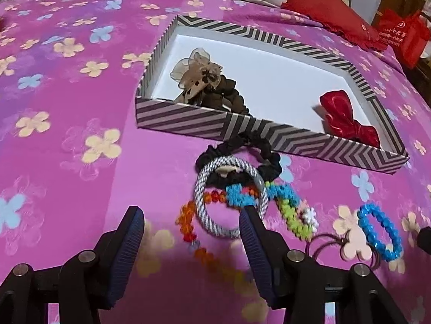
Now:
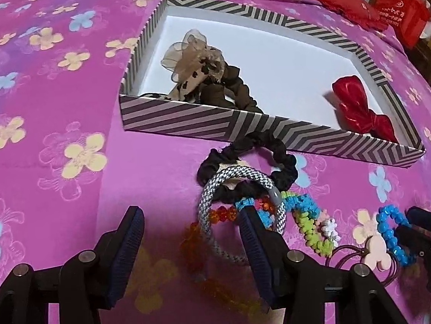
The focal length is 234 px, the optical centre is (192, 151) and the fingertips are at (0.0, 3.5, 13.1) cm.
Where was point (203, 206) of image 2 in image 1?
[198, 189]
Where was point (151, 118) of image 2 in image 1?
[160, 117]
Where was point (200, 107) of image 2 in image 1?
[200, 109]
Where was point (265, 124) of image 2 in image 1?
[254, 125]
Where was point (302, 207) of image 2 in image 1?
[283, 194]
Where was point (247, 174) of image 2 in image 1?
[236, 164]
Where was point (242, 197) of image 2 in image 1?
[232, 184]
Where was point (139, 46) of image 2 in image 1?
[152, 59]
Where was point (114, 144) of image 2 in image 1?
[128, 139]
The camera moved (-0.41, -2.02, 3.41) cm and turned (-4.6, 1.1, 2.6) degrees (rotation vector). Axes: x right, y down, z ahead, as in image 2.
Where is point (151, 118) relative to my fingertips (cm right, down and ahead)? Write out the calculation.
Match in image 1: (160, 117)
Lens distortion: small
With the camera's turn undone = (160, 117) rotated by (4.6, -1.1, -2.6) degrees = (153, 99)
Shift in y = 99 - 118 = -19 px
Pixels from centre = 99 - 151 = -52 px
Depth = (focal length * move down - pixels from centre * move ahead) / shift = (234 * (-2.02) - (-52) * 3.41) / (-19) = (-472.68 - (-177.32)) / (-19) = -295.36 / (-19) = 15.5 cm
Right of the camera = (x - centre x) * depth / focal length = (151 - 192) * 15.5 / 234 = -2.7 cm
Down from the camera = (y - centre y) * depth / focal length = (118 - 151) * 15.5 / 234 = -2.2 cm
Offset = (right, down, depth) - fingertips = (-2.7, -2.2, 15.5) - (0.0, 3.5, 13.1) = (-2.7, -5.7, 2.4) cm
Is that point where the fingertips would close? no
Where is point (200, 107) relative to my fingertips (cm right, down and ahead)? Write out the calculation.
Match in image 1: (200, 109)
Lens distortion: small
With the camera's turn undone = (200, 109) rotated by (4.6, -1.1, -2.6) degrees = (193, 89)
Shift in y = 89 - 107 = -18 px
Pixels from centre = 89 - 151 = -62 px
Depth = (focal length * move down - pixels from centre * move ahead) / shift = (234 * (-2.02) - (-62) * 3.41) / (-18) = (-472.68 - (-211.42)) / (-18) = -261.26 / (-18) = 14.5 cm
Right of the camera = (x - centre x) * depth / focal length = (200 - 192) * 14.5 / 234 = 0.5 cm
Down from the camera = (y - centre y) * depth / focal length = (107 - 151) * 14.5 / 234 = -2.7 cm
Offset = (right, down, depth) - fingertips = (0.5, -2.7, 14.5) - (0.0, 3.5, 13.1) = (0.5, -6.2, 1.4) cm
Is that point where the fingertips would close? no
